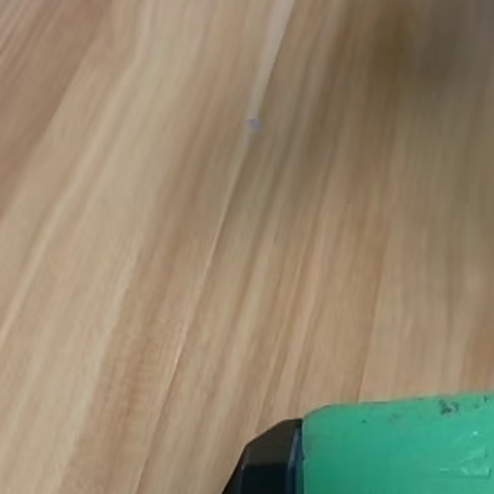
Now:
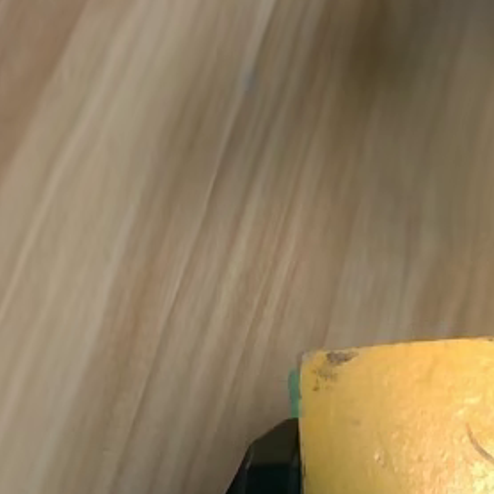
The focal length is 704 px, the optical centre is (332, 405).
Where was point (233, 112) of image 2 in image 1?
[239, 157]
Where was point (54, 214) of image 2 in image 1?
[40, 281]
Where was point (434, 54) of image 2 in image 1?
[461, 77]
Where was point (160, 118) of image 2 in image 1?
[159, 170]
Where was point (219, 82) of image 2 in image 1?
[223, 128]
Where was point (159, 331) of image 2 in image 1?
[159, 404]
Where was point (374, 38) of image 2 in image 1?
[392, 67]
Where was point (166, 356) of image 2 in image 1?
[167, 433]
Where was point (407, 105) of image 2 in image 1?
[436, 132]
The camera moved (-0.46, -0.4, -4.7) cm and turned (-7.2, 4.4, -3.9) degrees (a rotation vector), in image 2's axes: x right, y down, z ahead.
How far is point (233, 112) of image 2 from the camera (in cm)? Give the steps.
Match in image 1: (239, 157)
Lens distortion: small
Corrected for the turn = (239, 157) rotated by (7.2, -4.4, 3.9) degrees = (198, 40)
Shift in y = 40 - 112 = -72 px
Pixels from centre = 40 - 405 = -365 px
Depth = (focal length * move down - pixels from centre * move ahead) / shift = (704 * (-0.4) - (-365) * (-4.7)) / (-72) = (-281.6 - 1715.5) / (-72) = -1997.1 / (-72) = 27.7 cm
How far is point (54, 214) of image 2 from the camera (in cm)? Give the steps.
Match in image 1: (40, 281)
Lens distortion: small
Corrected for the turn = (40, 281) rotated by (7.2, -4.4, 3.9) degrees = (-24, 158)
Shift in x = -24 - 54 = -78 px
Pixels from centre = -24 - 332 = -356 px
Depth = (focal length * move right - pixels from centre * move ahead) / shift = (704 * (-0.46) - (-356) * (-4.7)) / (-78) = (-323.84 - 1673.2) / (-78) = -1997.04 / (-78) = 25.6 cm
